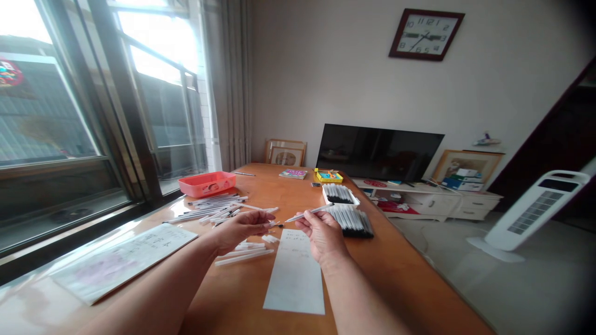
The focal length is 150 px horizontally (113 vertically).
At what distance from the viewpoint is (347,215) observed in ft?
1.623

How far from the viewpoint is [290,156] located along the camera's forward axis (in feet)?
6.093

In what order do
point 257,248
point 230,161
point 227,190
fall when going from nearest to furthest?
point 257,248, point 227,190, point 230,161

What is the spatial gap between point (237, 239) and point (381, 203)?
7.626 feet

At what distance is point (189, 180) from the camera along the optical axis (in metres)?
0.659

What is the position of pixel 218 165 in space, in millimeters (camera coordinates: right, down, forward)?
(-695, -76, 1273)

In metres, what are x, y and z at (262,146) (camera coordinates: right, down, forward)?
(-0.458, -0.410, 1.823)

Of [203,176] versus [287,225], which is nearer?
[287,225]

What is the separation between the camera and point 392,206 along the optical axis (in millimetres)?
2044

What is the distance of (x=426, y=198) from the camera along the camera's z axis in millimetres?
1819

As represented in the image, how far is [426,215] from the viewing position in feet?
5.994

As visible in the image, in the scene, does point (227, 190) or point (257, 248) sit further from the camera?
point (227, 190)

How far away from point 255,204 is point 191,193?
26.2cm

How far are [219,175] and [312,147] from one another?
120.5 centimetres

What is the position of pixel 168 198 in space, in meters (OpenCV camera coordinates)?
(-0.881, 0.238, 1.004)

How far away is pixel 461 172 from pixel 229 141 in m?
2.815

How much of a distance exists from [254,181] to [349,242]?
2.001ft

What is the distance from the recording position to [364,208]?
24.04 inches

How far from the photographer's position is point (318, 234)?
0.286 m

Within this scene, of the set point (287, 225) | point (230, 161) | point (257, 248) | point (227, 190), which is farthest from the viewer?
point (230, 161)

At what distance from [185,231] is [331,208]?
0.457 m

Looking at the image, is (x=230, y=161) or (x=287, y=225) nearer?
(x=287, y=225)

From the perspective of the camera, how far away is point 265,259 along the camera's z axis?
339 millimetres
